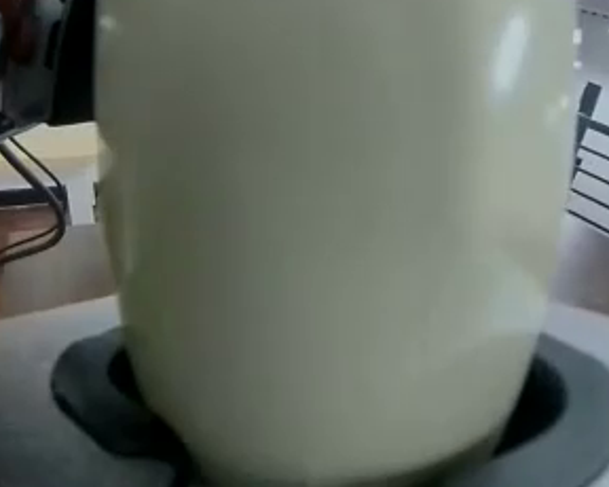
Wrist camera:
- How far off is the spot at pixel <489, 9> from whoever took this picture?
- 4.5 cm.
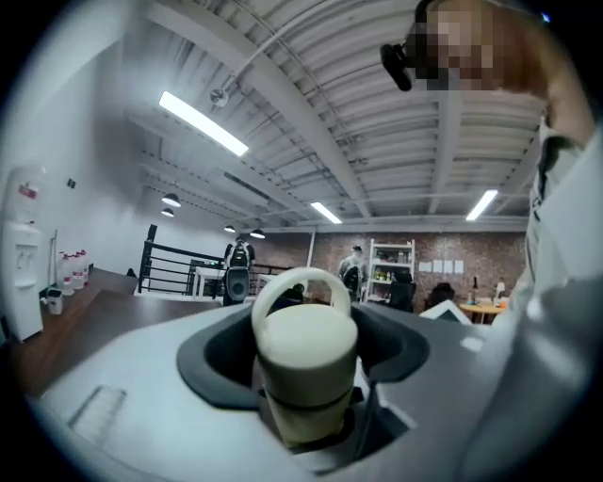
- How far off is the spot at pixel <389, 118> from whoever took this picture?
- 123.0 cm.
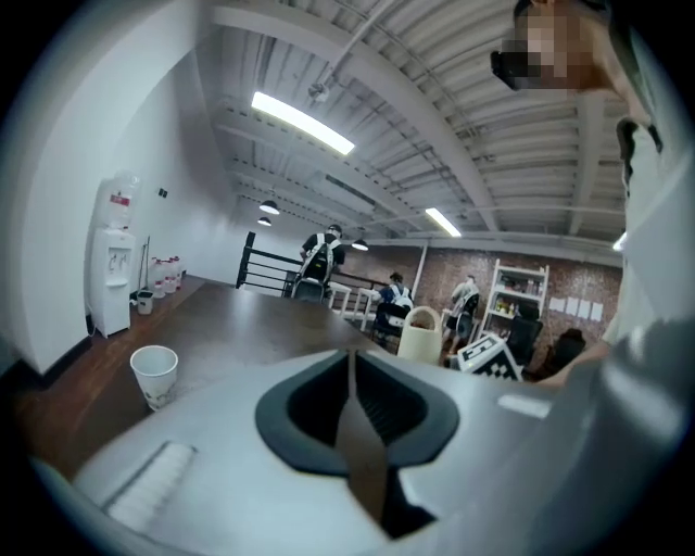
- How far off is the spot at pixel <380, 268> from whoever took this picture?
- 548.6 cm.
